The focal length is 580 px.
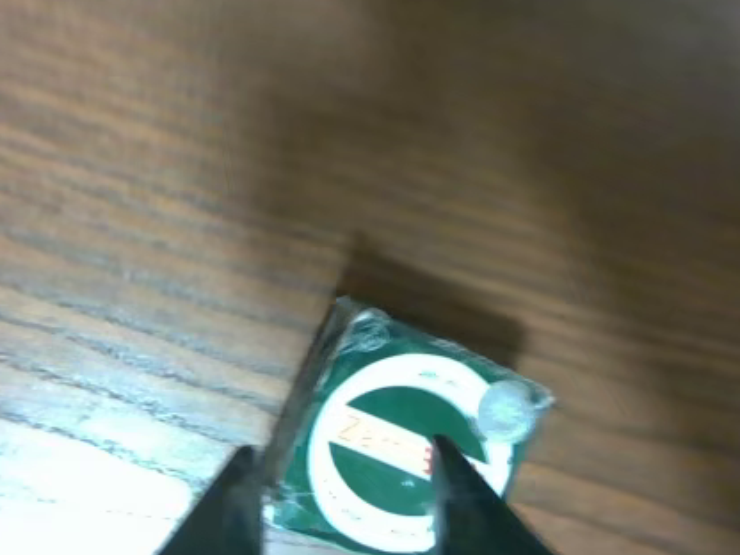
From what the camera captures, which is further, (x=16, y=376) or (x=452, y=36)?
(x=452, y=36)

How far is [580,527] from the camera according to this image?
7.74 inches

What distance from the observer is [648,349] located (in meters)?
0.20

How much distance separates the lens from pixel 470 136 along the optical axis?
0.590 feet

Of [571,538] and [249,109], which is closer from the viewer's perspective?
[249,109]

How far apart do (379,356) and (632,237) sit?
99mm

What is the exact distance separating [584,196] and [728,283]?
62 millimetres

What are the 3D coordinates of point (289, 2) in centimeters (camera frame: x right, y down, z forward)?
(-2.4, -7.9, 16.5)

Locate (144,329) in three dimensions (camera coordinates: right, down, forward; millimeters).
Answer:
(-65, 15, 161)

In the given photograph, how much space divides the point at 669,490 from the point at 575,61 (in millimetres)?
147

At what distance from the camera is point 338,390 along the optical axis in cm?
15.1

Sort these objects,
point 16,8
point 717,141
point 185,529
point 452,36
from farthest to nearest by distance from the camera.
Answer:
point 717,141, point 452,36, point 16,8, point 185,529

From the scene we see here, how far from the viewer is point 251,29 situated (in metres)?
0.16

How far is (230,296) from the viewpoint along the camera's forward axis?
0.17 metres

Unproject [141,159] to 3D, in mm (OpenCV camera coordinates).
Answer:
(-65, -33, 158)

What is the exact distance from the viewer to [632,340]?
197 mm

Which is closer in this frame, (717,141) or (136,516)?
(136,516)

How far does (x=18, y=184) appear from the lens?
0.15m

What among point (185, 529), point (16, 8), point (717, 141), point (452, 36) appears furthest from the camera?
point (717, 141)

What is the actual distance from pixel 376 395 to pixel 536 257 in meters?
0.07

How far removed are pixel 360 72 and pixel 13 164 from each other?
10.1cm

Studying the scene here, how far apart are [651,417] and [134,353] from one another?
16.9 cm

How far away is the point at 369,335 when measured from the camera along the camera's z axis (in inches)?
5.96
